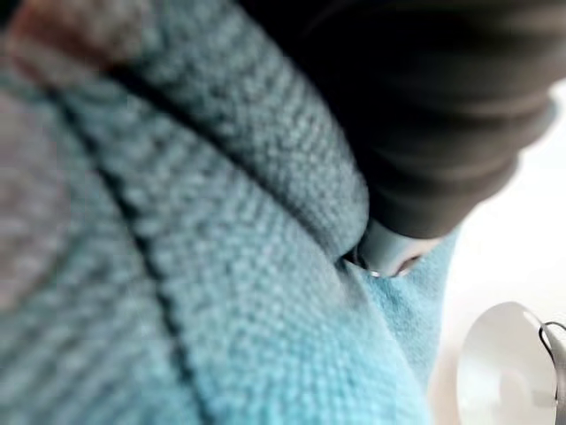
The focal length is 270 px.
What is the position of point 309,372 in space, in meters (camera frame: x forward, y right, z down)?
(0.058, 0.004, 0.033)

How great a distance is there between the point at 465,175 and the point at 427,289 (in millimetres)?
62

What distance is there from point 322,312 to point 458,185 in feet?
0.147

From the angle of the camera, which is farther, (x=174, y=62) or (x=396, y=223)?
(x=396, y=223)

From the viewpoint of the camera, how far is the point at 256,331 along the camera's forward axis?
0.053 m

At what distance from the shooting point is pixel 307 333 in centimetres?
6.1

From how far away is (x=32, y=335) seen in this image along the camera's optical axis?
0.122 ft

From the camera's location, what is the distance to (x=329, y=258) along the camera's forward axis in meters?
0.074

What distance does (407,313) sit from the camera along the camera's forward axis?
0.339ft

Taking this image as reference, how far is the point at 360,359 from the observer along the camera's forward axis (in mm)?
71

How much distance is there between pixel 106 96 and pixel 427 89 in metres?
0.057

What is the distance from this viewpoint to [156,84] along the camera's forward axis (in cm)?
4.6

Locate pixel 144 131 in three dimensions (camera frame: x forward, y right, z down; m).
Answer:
(0.046, -0.025, -0.015)

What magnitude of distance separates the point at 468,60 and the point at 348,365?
69 millimetres

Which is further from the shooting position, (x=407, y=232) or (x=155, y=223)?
(x=407, y=232)

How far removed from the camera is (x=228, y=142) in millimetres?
52

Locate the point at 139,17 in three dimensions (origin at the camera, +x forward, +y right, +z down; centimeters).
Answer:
(4.1, -2.3, -3.1)

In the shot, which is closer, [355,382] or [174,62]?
[174,62]

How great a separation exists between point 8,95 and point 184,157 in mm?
27

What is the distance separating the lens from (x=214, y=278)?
50mm

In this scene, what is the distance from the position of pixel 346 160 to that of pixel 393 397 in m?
0.067
